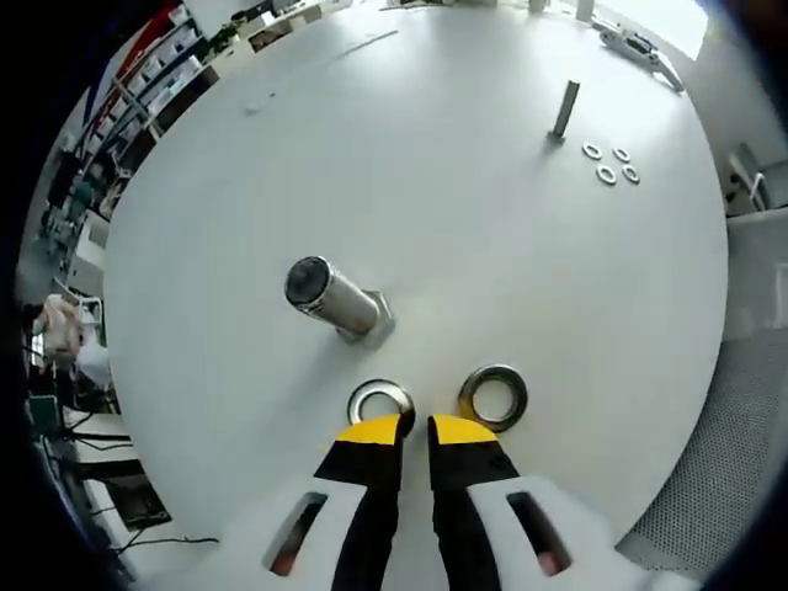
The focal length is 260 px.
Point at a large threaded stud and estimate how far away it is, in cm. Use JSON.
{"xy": [331, 299], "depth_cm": 7.9}
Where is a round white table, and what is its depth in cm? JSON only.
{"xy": [493, 245], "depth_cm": 14.1}
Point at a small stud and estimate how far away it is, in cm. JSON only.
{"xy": [564, 112], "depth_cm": 12.9}
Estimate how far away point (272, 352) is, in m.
0.141
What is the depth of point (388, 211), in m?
0.155
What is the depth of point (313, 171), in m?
0.175
